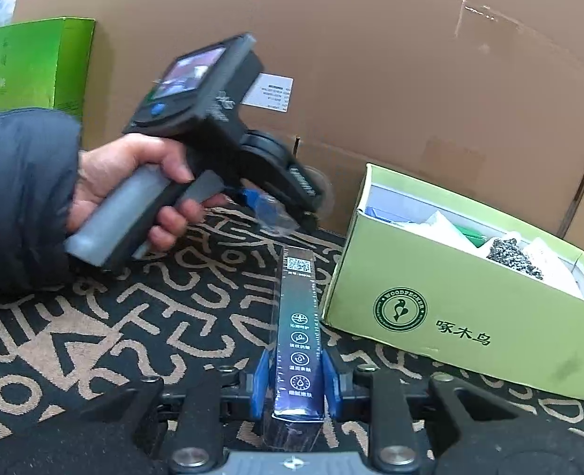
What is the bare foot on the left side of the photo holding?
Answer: It's a hand, holding a dark handheld device
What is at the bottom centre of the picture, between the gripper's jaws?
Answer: A narrow dark box
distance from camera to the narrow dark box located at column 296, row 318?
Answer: 146 millimeters.
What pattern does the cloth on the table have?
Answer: It has pale, winding, branching lines on a black background.
